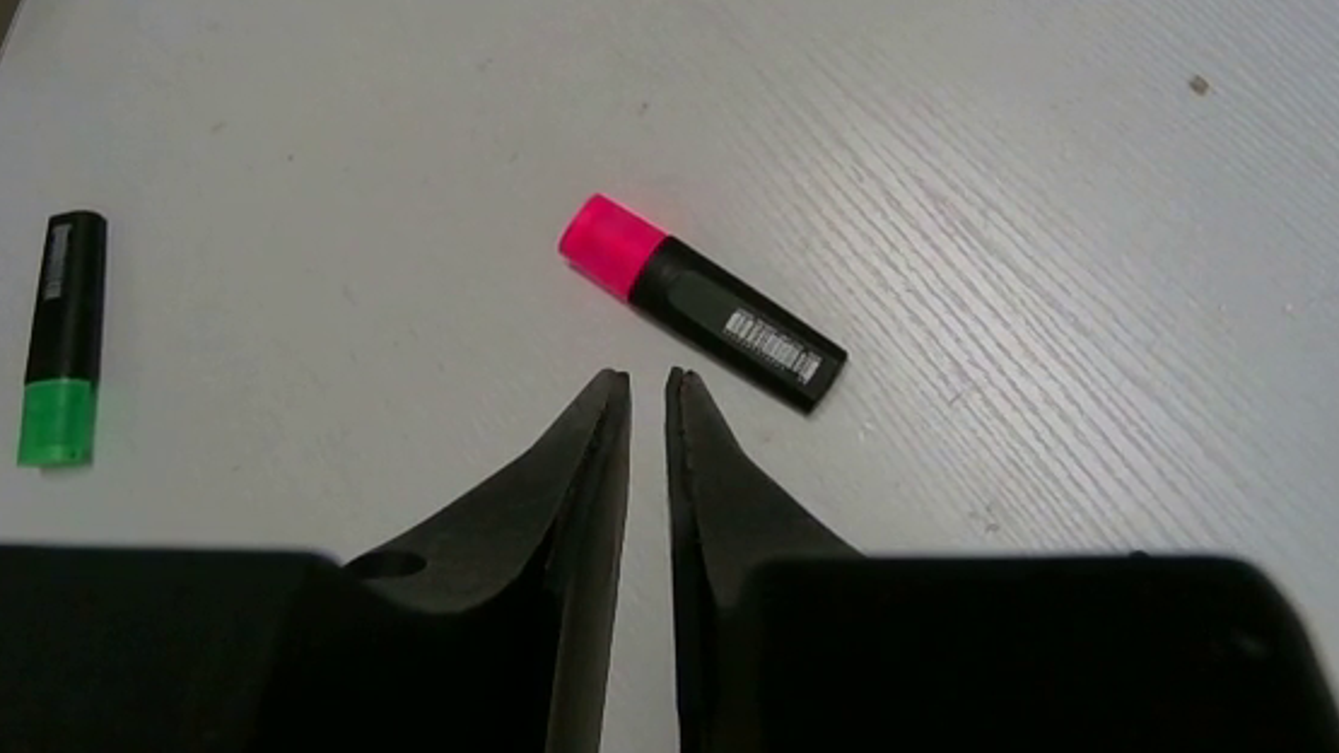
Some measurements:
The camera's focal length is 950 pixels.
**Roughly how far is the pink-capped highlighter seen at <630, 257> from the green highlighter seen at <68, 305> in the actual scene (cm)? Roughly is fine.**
Approx. 24 centimetres.

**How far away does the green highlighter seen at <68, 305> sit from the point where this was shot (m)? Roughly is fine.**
Approx. 0.38 metres.

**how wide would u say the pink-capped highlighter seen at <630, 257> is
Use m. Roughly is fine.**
Approx. 0.03 metres.

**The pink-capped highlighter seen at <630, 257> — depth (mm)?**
Approx. 322 millimetres.

